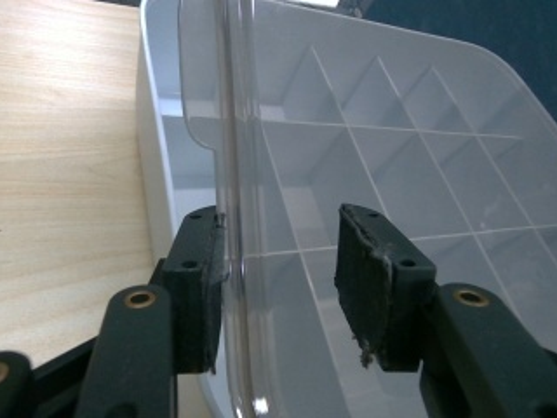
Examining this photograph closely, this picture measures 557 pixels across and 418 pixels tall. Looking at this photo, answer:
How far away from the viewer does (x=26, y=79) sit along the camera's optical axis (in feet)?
0.744

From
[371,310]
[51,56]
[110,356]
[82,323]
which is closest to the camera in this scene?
[110,356]

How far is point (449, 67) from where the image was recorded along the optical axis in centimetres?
29.6

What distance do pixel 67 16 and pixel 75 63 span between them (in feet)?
0.159

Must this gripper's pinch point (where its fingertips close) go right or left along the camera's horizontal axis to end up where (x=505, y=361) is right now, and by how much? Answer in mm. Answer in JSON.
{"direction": "right", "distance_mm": 32}

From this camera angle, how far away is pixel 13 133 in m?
0.206

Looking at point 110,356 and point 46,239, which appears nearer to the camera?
point 110,356

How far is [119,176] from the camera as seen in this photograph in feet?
0.726

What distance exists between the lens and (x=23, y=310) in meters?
0.167

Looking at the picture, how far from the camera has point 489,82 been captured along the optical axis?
0.300m

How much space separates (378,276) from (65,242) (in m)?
0.172

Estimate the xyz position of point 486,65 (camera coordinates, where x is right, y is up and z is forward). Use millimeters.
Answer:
(158, 110, 299)

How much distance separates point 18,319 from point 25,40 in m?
0.188

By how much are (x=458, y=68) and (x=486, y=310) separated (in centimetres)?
28.1

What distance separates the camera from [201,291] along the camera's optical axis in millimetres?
74

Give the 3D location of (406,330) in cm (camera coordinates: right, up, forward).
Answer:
(2.6, -2.5, 7.8)

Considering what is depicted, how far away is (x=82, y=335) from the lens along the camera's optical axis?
0.173 m

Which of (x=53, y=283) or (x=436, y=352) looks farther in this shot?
(x=53, y=283)

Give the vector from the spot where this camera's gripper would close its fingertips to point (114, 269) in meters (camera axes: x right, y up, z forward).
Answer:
(-0.088, -0.024, 0.080)

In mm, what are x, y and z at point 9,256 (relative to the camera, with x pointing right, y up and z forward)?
(-132, -24, 175)

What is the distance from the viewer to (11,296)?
167 mm

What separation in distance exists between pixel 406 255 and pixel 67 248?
0.175 m

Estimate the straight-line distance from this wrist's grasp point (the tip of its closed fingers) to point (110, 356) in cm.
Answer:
6.6

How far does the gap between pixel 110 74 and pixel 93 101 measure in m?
0.030

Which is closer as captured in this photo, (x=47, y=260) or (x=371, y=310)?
(x=371, y=310)

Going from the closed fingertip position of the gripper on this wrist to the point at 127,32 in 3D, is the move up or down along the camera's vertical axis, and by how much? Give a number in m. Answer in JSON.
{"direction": "up", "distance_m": 0.145}

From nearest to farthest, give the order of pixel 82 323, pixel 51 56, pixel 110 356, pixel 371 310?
1. pixel 110 356
2. pixel 371 310
3. pixel 82 323
4. pixel 51 56
